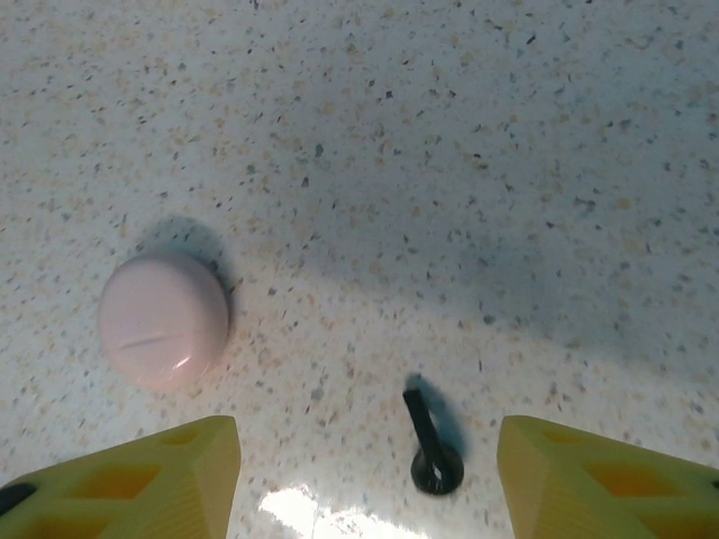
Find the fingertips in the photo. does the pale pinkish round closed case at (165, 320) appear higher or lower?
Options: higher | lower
higher
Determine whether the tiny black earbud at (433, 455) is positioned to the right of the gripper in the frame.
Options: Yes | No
Yes
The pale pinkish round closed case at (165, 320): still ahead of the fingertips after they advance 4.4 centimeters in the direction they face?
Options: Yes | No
Yes
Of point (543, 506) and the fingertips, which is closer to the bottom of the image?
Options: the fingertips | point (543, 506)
point (543, 506)
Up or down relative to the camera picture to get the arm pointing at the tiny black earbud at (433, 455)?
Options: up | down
down
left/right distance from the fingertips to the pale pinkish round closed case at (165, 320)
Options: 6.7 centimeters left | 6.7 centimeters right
6.7 centimeters left
